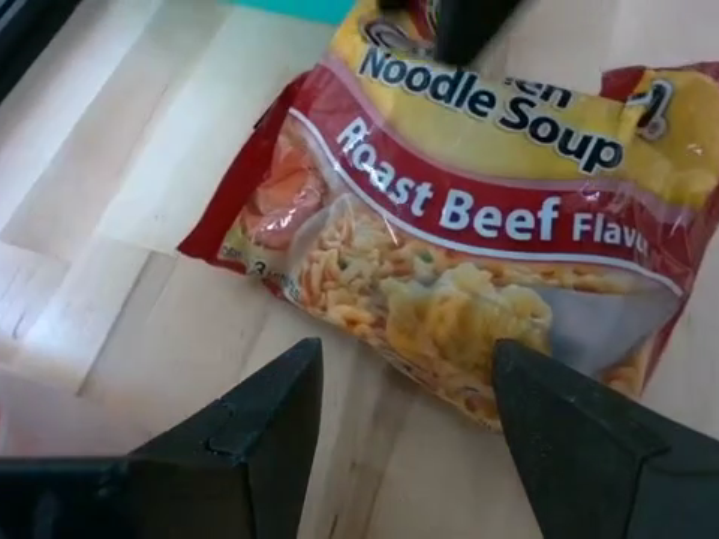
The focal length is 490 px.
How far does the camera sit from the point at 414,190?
115mm

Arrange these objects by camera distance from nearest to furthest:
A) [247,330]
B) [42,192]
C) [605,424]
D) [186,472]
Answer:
[186,472] → [605,424] → [247,330] → [42,192]

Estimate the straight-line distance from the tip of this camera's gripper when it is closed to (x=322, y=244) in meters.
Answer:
0.04

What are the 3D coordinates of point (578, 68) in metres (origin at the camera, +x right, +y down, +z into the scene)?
(0.083, -0.076, 0.182)

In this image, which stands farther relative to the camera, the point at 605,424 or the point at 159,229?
the point at 159,229

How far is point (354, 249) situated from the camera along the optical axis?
123mm

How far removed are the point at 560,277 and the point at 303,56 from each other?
16.2 centimetres

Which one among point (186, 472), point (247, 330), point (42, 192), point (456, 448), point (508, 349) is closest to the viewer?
point (186, 472)

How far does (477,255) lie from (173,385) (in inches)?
4.31

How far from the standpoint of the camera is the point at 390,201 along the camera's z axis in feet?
0.39

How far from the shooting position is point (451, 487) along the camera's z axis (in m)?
0.13

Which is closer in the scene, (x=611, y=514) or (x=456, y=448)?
(x=611, y=514)

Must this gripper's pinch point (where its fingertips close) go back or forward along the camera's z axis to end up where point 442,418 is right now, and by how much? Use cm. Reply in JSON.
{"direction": "forward", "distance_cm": 2.9}

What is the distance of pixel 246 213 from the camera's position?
15.0cm

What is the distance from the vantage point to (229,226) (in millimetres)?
155

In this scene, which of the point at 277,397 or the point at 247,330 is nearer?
the point at 277,397

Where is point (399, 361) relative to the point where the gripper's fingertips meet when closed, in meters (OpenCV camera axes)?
(-0.001, 0.004, 0.015)

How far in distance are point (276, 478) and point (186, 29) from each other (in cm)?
23.6

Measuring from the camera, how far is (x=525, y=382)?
0.09 m

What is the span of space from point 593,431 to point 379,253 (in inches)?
2.56

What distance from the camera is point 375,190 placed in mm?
120

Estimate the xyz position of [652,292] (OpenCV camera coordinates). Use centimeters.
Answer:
(6.2, 0.5, 10.2)

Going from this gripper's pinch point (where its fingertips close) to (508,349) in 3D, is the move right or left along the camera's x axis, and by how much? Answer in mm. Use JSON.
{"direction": "right", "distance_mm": 19}

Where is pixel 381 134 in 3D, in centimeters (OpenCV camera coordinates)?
(0.5, -3.3, 12.0)

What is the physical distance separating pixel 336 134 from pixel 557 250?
0.06 meters

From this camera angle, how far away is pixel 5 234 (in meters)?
0.20
